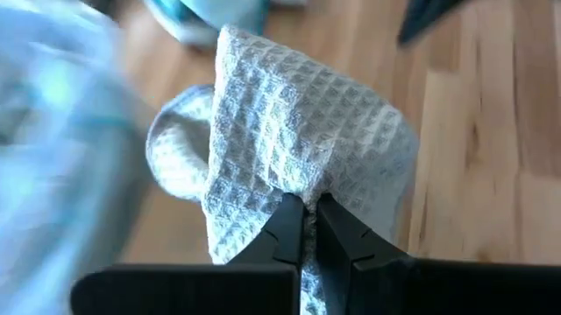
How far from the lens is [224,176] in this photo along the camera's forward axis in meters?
0.115

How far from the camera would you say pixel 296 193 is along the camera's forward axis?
0.339 ft

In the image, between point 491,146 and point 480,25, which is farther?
point 480,25

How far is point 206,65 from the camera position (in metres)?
0.328

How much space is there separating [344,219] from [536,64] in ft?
1.130

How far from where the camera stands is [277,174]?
0.355 feet

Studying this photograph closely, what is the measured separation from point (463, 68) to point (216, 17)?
274mm

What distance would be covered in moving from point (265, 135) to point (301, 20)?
0.907ft

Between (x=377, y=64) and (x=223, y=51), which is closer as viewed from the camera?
(x=223, y=51)

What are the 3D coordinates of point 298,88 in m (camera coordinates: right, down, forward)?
(0.006, -0.028, 0.111)

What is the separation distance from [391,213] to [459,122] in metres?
0.206

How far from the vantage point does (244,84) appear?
0.380ft

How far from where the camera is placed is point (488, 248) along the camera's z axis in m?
0.240

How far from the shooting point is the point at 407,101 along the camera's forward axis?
29.1 cm

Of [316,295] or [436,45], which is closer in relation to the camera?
[316,295]

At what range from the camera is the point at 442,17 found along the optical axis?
0.224m

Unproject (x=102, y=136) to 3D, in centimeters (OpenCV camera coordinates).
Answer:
(-13.1, -1.7, 20.5)
